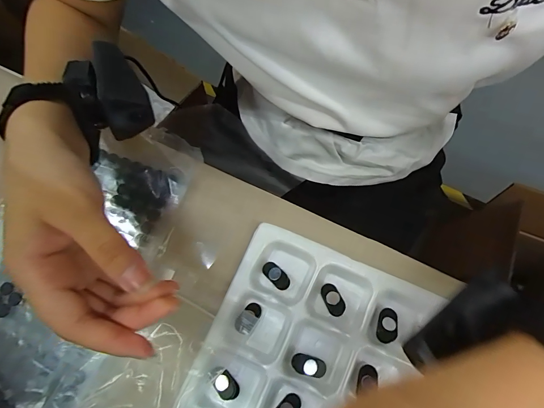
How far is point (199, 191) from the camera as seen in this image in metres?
0.28

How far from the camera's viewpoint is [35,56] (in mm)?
241

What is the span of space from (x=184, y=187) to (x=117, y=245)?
0.12m

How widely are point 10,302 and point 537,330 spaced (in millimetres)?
332

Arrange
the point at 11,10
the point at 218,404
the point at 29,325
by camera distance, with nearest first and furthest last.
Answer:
1. the point at 218,404
2. the point at 29,325
3. the point at 11,10

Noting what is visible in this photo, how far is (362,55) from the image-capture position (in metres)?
0.20

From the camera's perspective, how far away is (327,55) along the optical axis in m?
0.21

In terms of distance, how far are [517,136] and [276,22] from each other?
550 millimetres

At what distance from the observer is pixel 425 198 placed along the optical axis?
41.5cm

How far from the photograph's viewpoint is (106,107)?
7.44 inches

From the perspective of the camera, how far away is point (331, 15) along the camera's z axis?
0.615ft

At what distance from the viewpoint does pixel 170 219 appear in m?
0.27

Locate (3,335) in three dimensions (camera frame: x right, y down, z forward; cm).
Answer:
(-20.0, 9.9, 24.2)

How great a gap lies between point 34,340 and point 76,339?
0.13 meters

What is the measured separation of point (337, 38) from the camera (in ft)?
0.65

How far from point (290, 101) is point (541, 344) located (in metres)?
0.24

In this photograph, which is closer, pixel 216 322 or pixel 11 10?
pixel 216 322

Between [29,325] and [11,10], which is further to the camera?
[11,10]

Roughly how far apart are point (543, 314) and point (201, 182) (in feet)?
0.77

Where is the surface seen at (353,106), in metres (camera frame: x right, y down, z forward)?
(0.068, -0.081, 0.274)

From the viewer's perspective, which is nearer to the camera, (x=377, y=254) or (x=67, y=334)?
(x=67, y=334)

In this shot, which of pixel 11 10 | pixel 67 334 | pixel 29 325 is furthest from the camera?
pixel 11 10

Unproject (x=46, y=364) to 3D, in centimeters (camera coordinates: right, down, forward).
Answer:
(-16.3, 11.6, 23.4)
